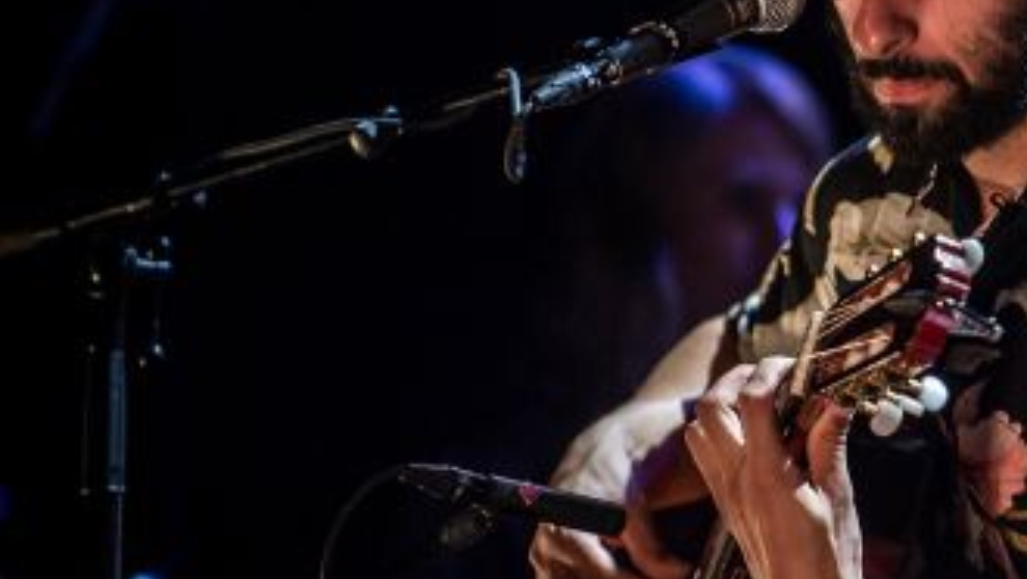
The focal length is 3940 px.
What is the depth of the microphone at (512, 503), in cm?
453.1
